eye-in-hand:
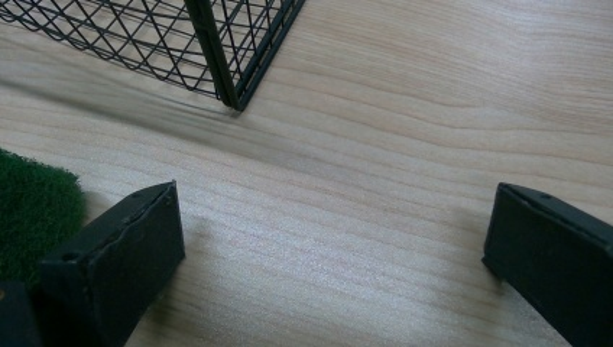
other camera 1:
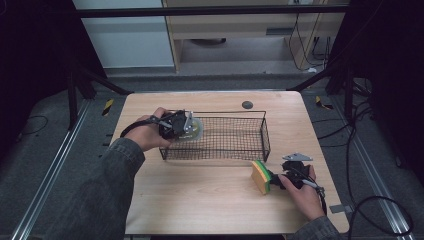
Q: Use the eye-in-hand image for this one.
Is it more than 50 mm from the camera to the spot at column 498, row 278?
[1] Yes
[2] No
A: [1]
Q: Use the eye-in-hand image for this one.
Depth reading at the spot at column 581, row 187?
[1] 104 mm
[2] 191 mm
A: [1]
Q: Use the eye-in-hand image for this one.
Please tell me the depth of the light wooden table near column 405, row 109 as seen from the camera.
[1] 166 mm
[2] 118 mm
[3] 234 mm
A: [2]
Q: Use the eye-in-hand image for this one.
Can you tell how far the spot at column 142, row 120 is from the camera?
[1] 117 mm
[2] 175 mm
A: [1]
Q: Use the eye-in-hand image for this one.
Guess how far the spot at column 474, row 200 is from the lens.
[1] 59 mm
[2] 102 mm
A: [2]
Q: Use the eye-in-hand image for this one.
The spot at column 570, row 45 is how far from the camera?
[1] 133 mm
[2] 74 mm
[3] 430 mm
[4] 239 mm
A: [1]
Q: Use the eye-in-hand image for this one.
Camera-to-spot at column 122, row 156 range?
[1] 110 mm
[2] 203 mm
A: [1]
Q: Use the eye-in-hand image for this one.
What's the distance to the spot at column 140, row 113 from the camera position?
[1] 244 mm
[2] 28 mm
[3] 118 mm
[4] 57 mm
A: [3]
